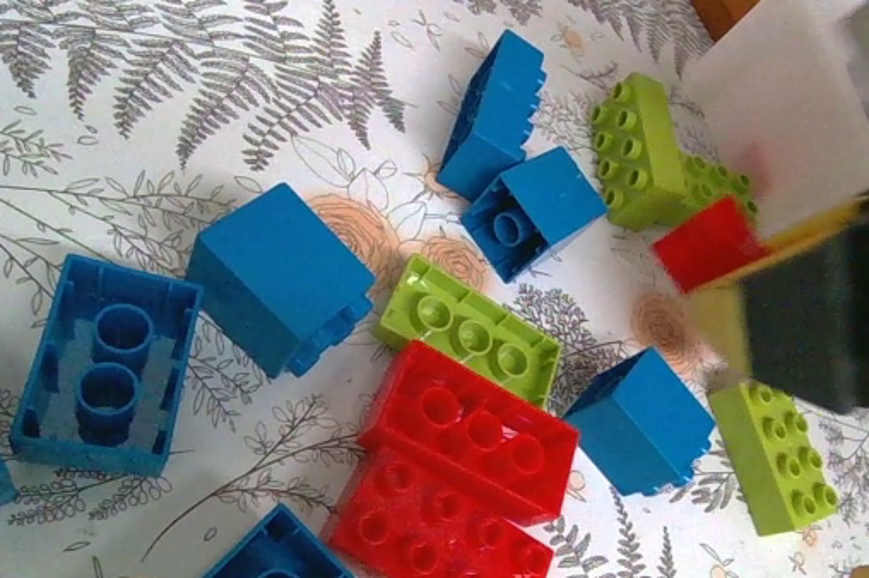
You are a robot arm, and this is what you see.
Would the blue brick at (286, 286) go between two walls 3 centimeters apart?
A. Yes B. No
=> B
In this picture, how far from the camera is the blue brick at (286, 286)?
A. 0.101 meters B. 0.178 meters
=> B
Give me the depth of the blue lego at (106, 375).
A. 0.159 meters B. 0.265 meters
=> A
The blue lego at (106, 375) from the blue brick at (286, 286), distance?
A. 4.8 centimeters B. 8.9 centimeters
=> A
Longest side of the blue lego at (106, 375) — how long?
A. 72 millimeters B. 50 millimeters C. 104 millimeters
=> B
